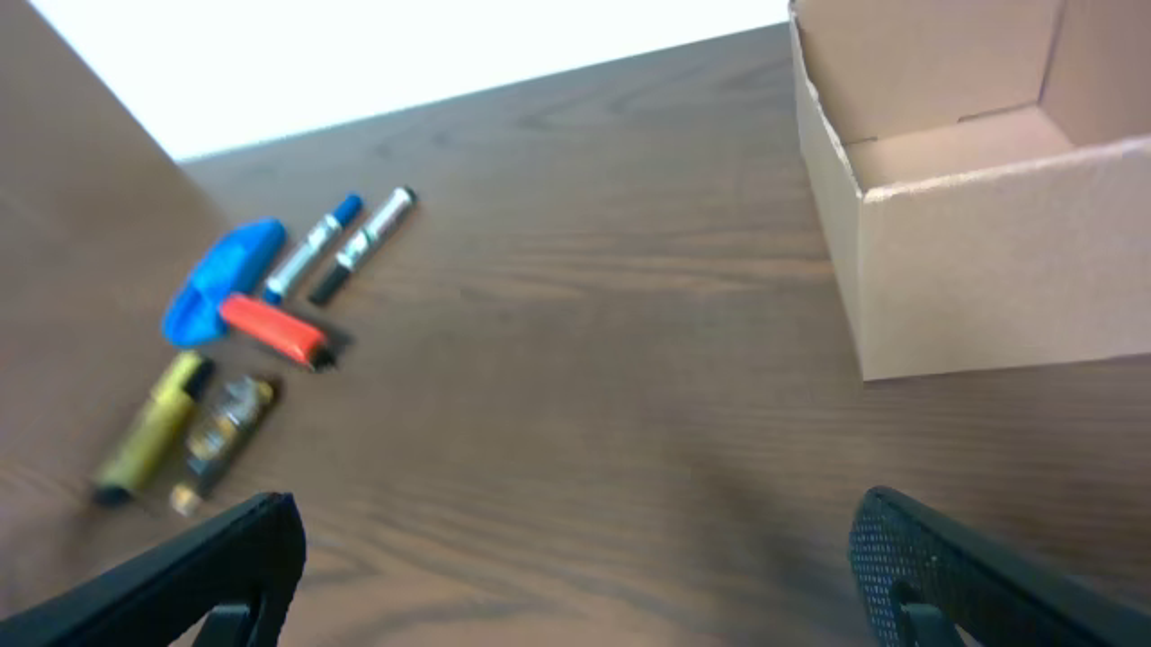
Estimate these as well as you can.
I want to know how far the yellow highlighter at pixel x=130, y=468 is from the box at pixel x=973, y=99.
22.4 inches.
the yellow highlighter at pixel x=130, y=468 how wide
1.2 inches.
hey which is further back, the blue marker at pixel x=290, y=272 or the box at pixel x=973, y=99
The blue marker.
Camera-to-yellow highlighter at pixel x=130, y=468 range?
14.8 inches.
